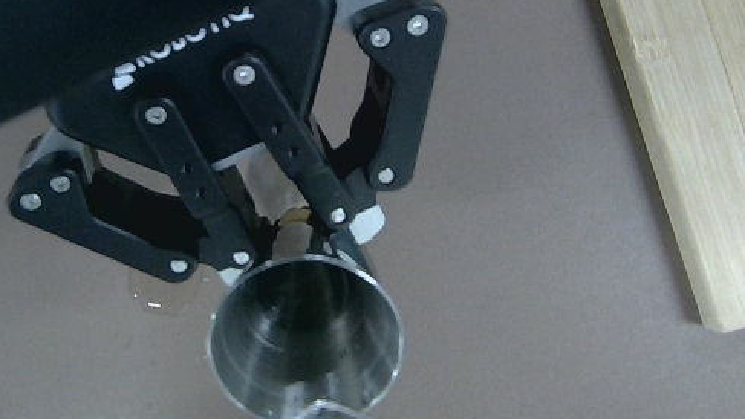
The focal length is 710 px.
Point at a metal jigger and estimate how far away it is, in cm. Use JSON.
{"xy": [305, 331], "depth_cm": 20.0}
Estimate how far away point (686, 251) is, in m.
0.355
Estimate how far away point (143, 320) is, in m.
0.371
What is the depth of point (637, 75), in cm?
35.6
